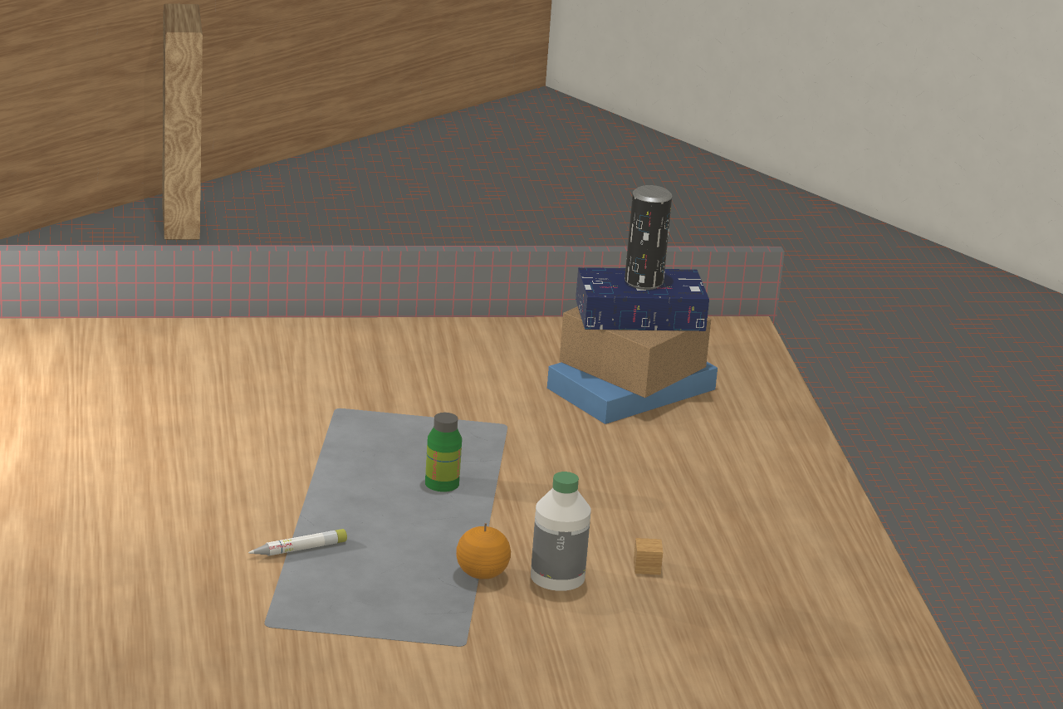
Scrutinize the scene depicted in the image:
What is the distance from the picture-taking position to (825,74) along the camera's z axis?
6.399 meters

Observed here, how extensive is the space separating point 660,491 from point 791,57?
3.349 metres

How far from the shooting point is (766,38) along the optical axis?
21.346 ft

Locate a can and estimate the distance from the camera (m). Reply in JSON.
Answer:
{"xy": [648, 237], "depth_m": 3.418}

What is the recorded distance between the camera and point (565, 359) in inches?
138.31

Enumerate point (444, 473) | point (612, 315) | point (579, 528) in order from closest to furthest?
point (579, 528) < point (444, 473) < point (612, 315)

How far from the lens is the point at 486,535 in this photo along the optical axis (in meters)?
3.029

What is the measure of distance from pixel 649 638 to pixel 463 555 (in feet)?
0.800

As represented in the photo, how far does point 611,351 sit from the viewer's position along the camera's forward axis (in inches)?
135.96

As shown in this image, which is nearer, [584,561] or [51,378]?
[584,561]

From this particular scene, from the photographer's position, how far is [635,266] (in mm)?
3442

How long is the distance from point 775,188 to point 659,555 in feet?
11.673

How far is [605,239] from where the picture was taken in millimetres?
6173

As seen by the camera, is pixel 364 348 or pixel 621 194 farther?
pixel 621 194

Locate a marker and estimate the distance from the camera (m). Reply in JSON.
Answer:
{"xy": [301, 543], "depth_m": 3.077}

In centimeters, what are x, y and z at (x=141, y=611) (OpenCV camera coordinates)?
(-44.8, 29.5, 293.9)

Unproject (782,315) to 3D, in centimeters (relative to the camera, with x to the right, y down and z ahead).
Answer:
(57.4, -9.0, 584.8)

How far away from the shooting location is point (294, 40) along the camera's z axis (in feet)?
20.914

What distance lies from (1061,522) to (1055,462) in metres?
0.255
